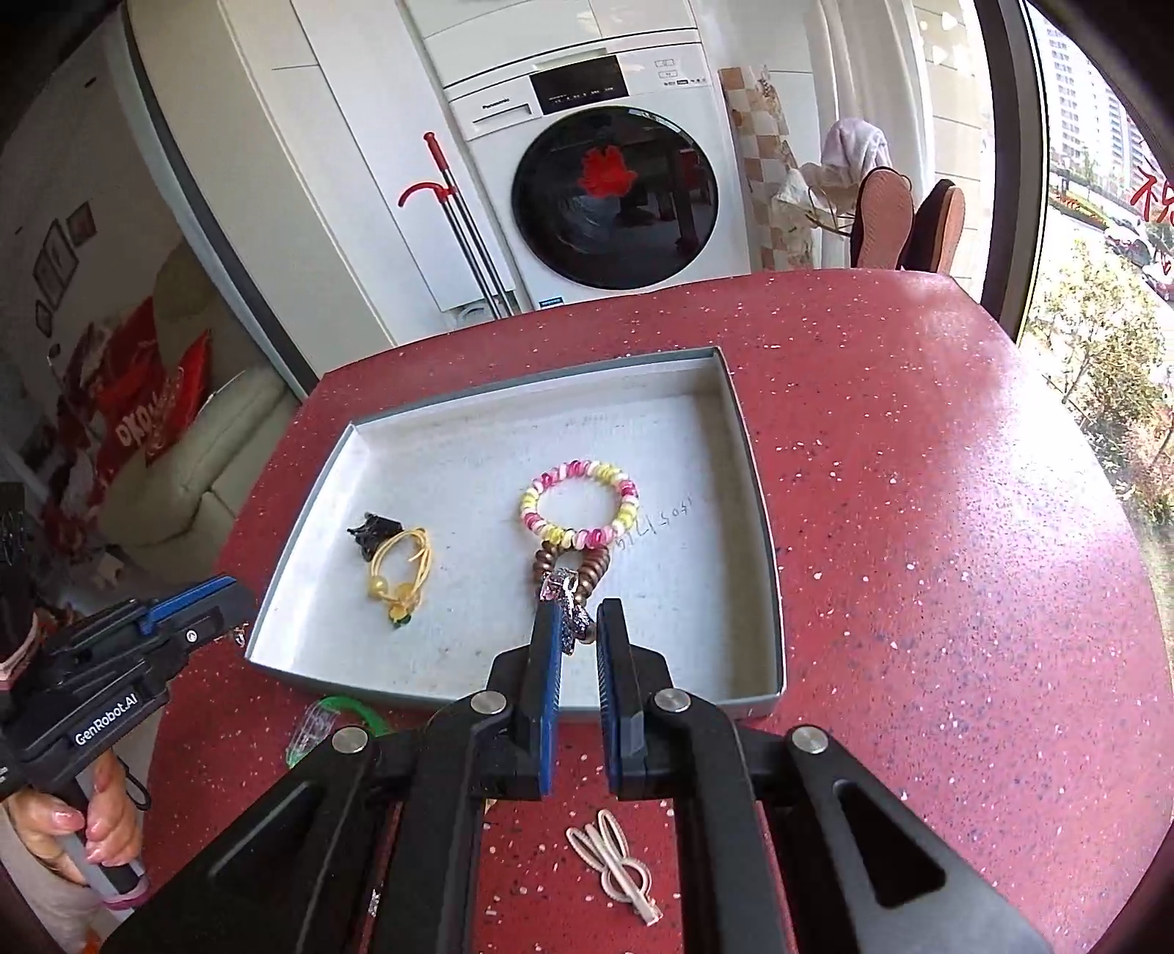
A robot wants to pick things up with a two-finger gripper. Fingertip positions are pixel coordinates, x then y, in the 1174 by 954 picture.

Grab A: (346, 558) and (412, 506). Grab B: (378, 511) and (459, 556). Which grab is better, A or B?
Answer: A

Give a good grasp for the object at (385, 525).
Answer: [[353, 545], [436, 590]]

